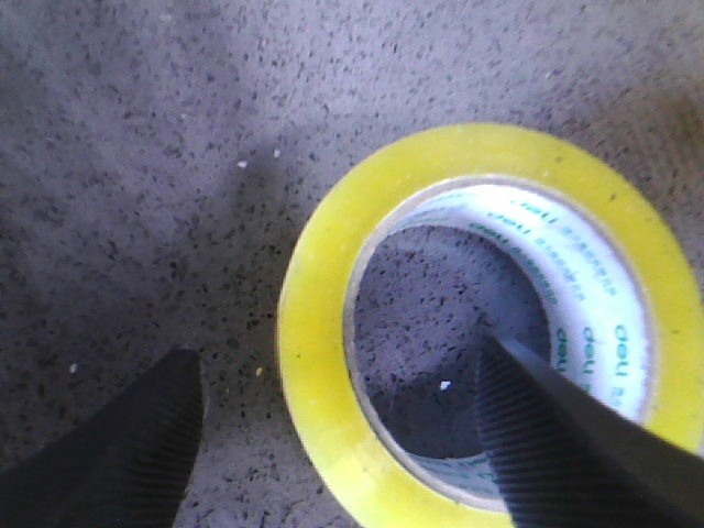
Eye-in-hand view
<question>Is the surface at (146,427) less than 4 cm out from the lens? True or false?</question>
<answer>False</answer>
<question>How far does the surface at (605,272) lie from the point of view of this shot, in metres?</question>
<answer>0.148 m</answer>
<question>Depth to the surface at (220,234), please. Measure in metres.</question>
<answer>0.177 m</answer>
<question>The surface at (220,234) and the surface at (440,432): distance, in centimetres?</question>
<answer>9.5 cm</answer>
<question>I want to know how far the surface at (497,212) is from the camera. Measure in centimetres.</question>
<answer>15.9 cm</answer>
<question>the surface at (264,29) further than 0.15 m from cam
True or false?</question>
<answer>True</answer>
